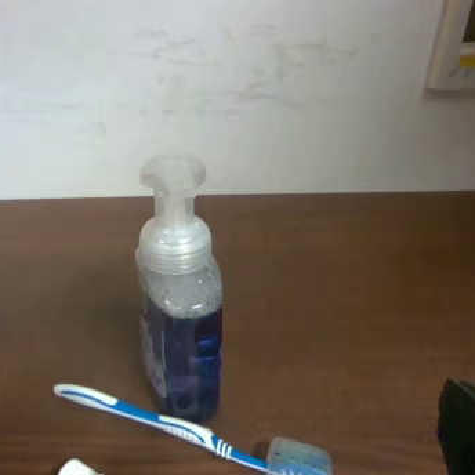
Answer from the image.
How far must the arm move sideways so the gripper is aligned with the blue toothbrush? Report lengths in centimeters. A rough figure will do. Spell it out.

six centimetres to the right

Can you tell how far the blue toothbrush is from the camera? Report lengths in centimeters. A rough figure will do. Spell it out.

twenty-five centimetres

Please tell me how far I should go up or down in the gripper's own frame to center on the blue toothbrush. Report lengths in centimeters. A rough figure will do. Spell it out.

fifteen centimetres down

